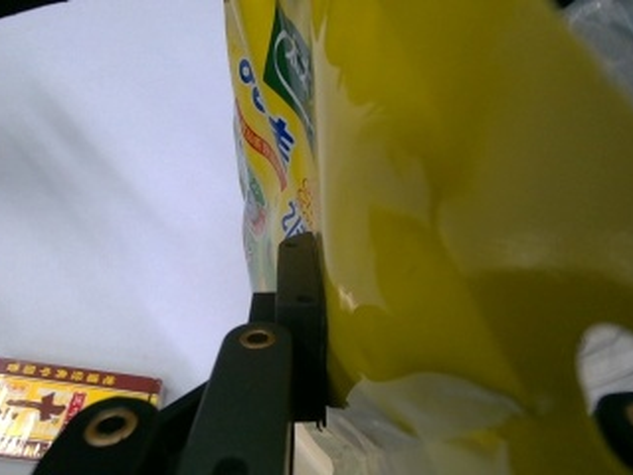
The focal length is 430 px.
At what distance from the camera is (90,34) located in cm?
52.9

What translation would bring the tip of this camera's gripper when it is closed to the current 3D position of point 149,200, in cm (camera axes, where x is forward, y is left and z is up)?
(29.2, 16.4, 4.2)

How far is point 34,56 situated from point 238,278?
0.382 metres

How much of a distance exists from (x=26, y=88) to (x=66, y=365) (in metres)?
0.329

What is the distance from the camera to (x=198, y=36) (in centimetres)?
56.2

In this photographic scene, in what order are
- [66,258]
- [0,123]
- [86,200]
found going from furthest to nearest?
[0,123] > [86,200] > [66,258]

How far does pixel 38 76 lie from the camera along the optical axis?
0.473m

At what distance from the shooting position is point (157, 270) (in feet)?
1.202

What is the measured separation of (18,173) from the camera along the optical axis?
39.7 centimetres

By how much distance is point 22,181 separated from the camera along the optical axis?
393 millimetres

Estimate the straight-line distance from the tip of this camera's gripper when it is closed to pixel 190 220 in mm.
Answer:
313

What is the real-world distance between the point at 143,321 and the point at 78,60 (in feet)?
1.160

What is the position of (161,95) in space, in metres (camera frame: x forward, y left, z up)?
(0.488, 0.179, 0.163)

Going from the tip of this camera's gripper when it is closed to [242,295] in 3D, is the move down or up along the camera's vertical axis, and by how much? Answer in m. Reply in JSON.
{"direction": "down", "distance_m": 0.043}

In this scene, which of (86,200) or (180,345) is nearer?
(180,345)

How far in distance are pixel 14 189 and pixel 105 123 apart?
11.4 cm

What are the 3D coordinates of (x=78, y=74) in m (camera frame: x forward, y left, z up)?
(0.487, 0.278, 0.190)

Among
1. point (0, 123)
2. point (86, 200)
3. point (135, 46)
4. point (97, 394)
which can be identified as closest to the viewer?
point (97, 394)

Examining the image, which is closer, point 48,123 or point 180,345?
point 180,345

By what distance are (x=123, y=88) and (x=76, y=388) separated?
347 mm

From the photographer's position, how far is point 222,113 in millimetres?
487

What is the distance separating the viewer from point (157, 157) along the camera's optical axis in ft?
1.431

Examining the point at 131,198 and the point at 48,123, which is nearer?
the point at 131,198

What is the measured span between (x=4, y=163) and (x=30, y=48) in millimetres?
187

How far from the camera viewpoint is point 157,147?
443 mm

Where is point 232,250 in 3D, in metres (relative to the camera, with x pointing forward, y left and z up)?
(0.390, 0.077, -0.012)
